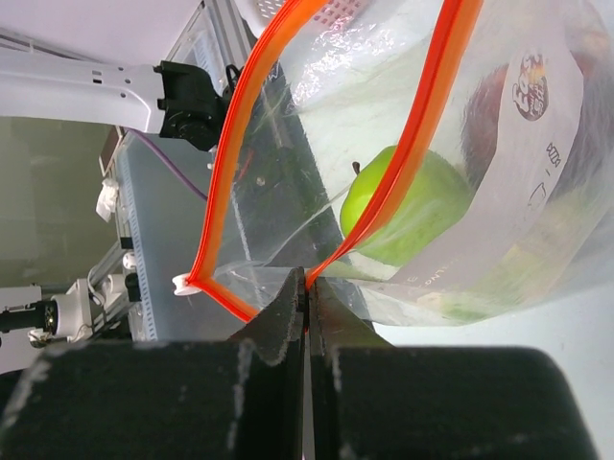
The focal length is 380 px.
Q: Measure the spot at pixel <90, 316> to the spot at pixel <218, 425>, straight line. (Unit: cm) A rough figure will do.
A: about 109 centimeters
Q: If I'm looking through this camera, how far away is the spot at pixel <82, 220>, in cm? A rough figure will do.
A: about 212 centimeters
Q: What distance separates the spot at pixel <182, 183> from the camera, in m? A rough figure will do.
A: about 0.71 meters
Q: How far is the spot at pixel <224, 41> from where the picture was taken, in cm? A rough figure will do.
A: about 62 centimeters
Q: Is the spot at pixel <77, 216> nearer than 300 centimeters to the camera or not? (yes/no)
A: yes
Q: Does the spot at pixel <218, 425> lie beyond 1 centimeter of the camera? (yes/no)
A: yes
